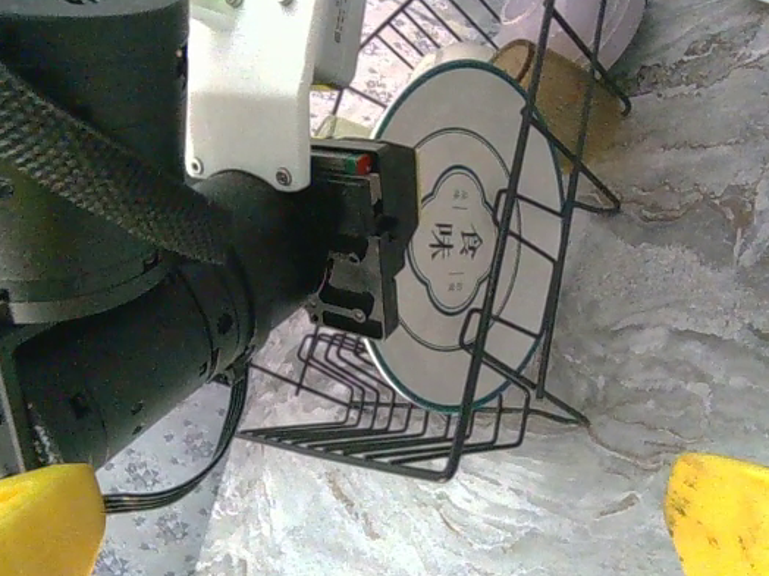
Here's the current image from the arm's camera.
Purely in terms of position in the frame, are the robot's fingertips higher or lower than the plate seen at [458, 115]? lower
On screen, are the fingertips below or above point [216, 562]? above
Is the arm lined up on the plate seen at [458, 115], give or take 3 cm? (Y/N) N
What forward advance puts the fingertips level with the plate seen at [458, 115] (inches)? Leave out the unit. 9.5
